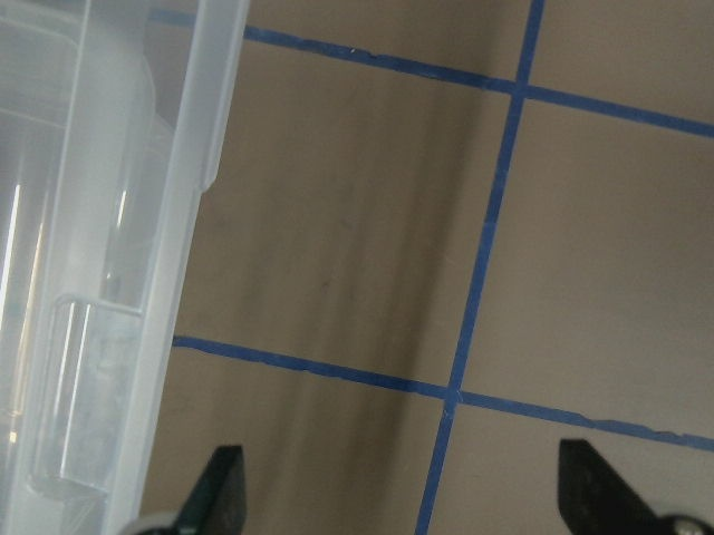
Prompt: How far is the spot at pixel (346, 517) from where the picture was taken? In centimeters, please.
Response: approximately 41.3 centimeters

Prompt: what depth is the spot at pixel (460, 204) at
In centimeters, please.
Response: approximately 39.6 centimeters

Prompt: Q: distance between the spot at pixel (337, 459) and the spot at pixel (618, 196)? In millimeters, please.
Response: approximately 298 millimeters

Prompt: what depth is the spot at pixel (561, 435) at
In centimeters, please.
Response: approximately 40.9 centimeters

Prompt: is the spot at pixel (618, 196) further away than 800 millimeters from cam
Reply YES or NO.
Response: NO

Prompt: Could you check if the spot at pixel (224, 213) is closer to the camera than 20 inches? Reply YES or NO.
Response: YES

